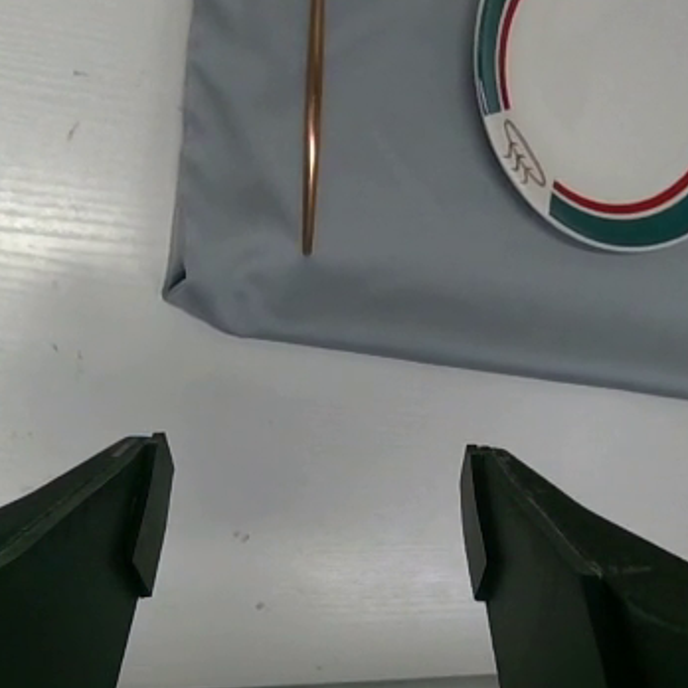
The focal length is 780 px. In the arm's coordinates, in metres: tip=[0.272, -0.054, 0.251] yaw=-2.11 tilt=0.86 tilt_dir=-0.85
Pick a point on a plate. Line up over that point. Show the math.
Plate: pixel (625, 38)
Where the gripper would land: (160, 369)
Error right in the image ≈ 0.256 m
Error up in the image ≈ 0.184 m
Image right, in the arm's axes = (cos(yaw), sin(yaw)) = (cos(-2.11), sin(-2.11)) = (-0.513, -0.858)
Image up, in the arm's axes = (-sin(yaw), cos(yaw)) = (0.858, -0.513)
Move = error right · image right + error up · image up = 0.256 · (-0.513, -0.858) + 0.184 · (0.858, -0.513) = (0.027, -0.314) m
New position = tip + move = (0.272, -0.054) + (0.027, -0.314) = (0.299, -0.368) m
Distance to move = √(0.027² + (-0.314)²) = 0.315 m
Lined up before the move (within 0.02 m)? 0.315 ≥ 0.02, so no
